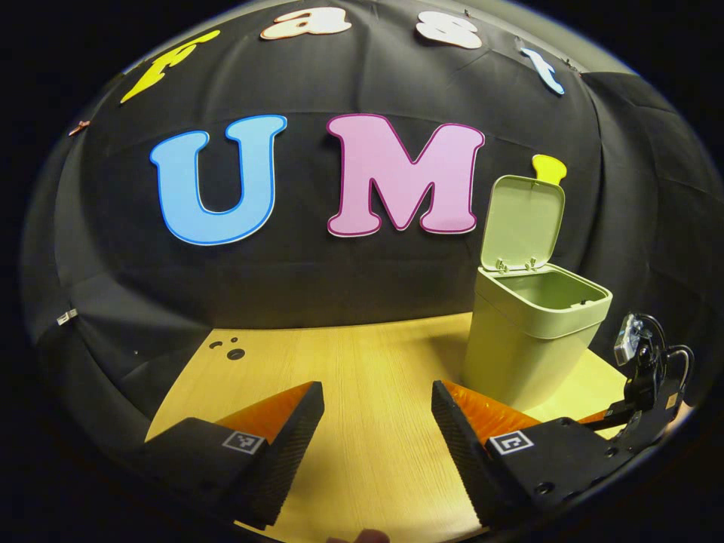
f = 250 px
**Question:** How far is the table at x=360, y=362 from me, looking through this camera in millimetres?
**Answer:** 554 millimetres

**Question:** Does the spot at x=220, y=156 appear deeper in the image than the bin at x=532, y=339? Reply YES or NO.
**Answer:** YES

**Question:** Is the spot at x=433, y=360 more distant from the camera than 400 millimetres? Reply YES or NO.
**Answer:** YES

